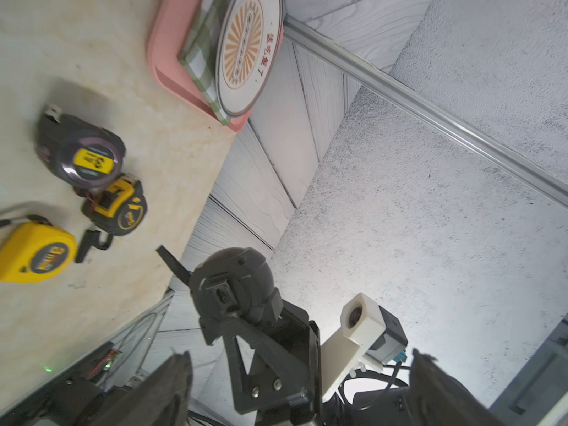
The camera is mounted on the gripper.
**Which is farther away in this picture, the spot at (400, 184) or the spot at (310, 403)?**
The spot at (400, 184)

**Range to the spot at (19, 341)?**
About 307 millimeters

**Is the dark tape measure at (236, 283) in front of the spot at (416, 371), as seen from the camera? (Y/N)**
N

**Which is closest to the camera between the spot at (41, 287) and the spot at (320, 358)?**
The spot at (320, 358)

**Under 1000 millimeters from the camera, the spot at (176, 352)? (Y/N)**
Y

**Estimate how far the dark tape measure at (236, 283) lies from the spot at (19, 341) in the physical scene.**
About 349 millimeters

